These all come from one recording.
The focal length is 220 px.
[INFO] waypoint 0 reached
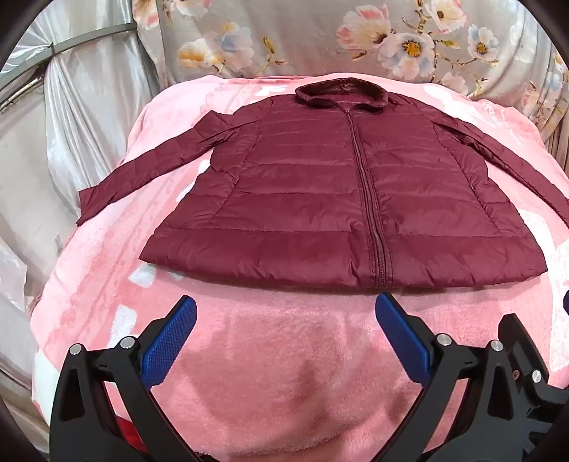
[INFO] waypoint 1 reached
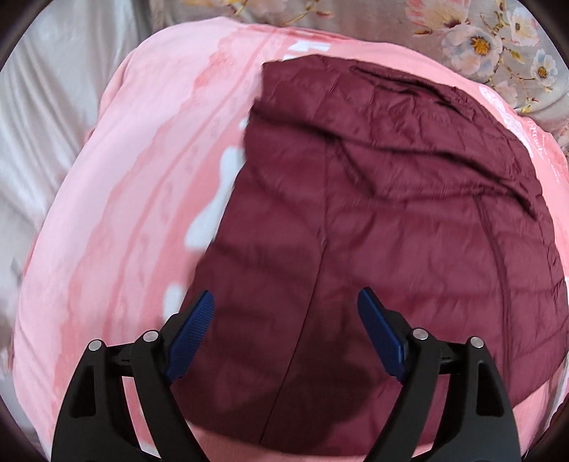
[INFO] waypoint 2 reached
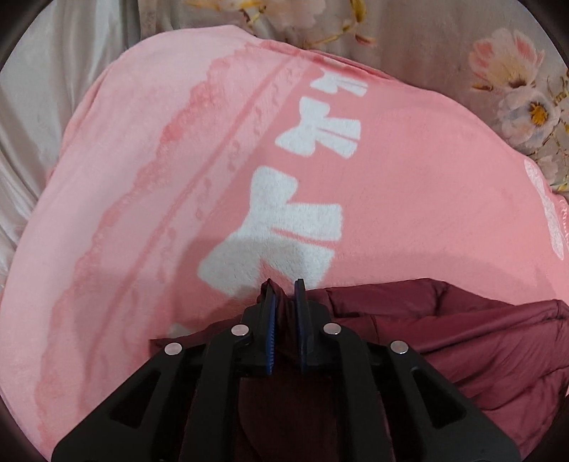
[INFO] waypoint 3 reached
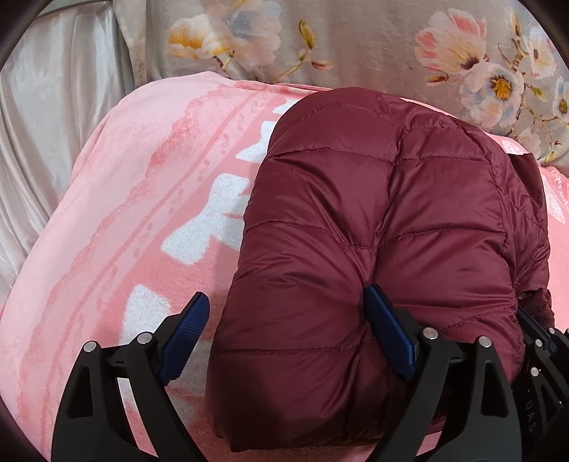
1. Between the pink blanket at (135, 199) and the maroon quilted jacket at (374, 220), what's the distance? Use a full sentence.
The direct distance between the pink blanket at (135, 199) and the maroon quilted jacket at (374, 220) works out to 10.6 inches.
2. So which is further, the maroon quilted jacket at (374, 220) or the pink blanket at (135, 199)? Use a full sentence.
Of the maroon quilted jacket at (374, 220) and the pink blanket at (135, 199), the more distant from the viewpoint is the pink blanket.
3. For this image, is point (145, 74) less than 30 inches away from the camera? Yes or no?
yes
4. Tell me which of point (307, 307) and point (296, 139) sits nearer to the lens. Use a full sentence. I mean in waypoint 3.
Between point (307, 307) and point (296, 139), the one that comes first in depth is point (307, 307).
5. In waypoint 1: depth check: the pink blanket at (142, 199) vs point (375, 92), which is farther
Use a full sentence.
Ranking the pink blanket at (142, 199) and point (375, 92) by depth, the farther comes out as point (375, 92).
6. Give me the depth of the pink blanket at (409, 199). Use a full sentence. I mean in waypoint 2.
Looking through the camera, the pink blanket at (409, 199) is about 8.0 inches away.
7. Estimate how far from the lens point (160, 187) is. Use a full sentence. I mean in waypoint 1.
Measured from the camera, point (160, 187) is 8.0 inches away.
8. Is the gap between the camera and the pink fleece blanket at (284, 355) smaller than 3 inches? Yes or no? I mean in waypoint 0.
no
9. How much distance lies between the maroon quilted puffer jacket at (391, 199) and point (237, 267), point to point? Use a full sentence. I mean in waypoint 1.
The actual distance between the maroon quilted puffer jacket at (391, 199) and point (237, 267) is close to 5.3 inches.
